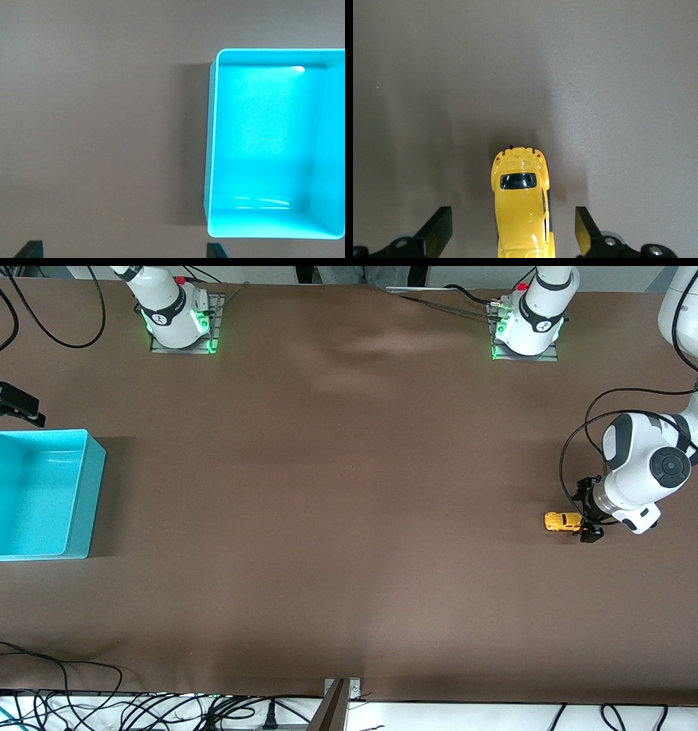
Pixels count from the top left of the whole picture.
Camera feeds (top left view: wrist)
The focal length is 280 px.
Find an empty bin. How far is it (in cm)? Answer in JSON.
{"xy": [335, 211], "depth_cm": 49.7}
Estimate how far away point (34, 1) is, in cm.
52.2
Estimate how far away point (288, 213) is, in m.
0.58
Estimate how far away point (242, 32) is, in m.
0.52
